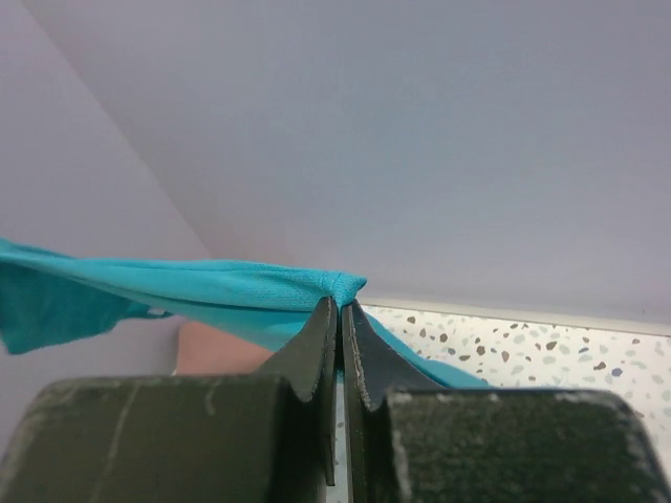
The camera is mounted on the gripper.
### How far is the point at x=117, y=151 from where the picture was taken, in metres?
Somewhere near 0.842 metres.

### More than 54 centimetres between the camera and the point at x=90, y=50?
yep

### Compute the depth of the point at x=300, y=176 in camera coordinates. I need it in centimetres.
72.8 centimetres or so.

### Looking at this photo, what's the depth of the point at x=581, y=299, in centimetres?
The depth is 67.8 centimetres.

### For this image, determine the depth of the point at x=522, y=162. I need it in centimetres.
Estimated at 54.7 centimetres.

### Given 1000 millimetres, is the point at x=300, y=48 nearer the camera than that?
yep

